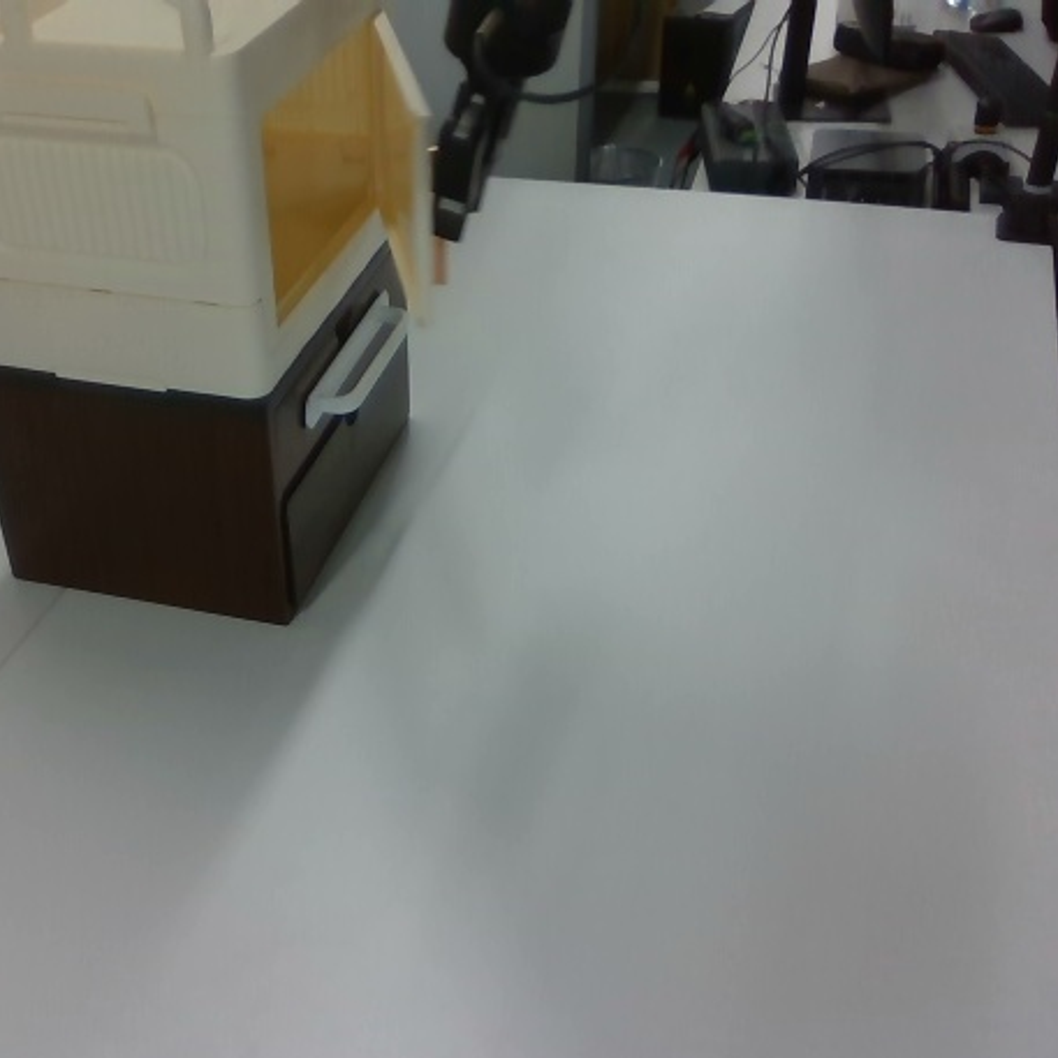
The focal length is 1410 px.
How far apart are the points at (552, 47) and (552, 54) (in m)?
0.005
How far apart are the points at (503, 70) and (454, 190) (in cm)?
8.4
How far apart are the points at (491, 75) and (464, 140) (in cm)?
4.3
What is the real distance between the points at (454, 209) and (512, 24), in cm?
13.6
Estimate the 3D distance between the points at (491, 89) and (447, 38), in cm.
4.4
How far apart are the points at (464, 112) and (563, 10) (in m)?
0.084
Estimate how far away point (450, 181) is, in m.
0.931
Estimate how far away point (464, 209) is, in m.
0.965
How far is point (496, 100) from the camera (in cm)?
90.4
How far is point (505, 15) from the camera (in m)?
0.863
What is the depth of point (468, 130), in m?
0.888
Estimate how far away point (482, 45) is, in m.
0.875
